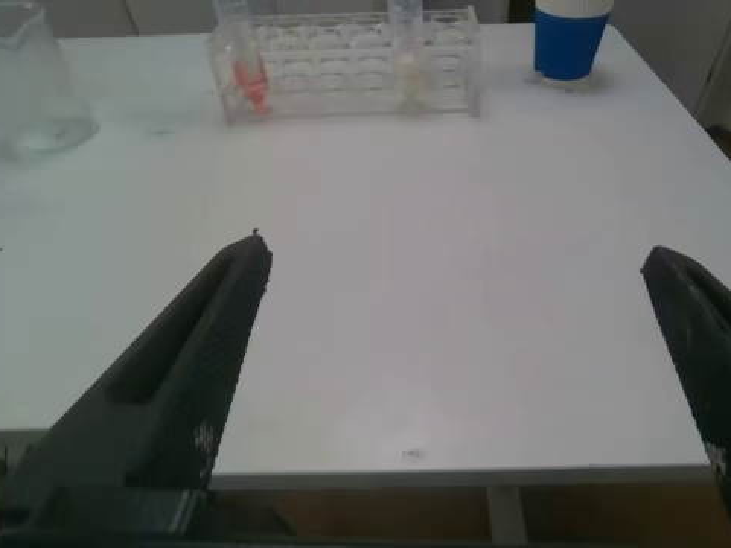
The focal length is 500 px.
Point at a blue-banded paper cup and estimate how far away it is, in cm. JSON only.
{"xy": [556, 46], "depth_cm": 47.6}
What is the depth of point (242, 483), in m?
0.244
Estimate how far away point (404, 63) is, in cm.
44.0
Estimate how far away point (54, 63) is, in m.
0.414
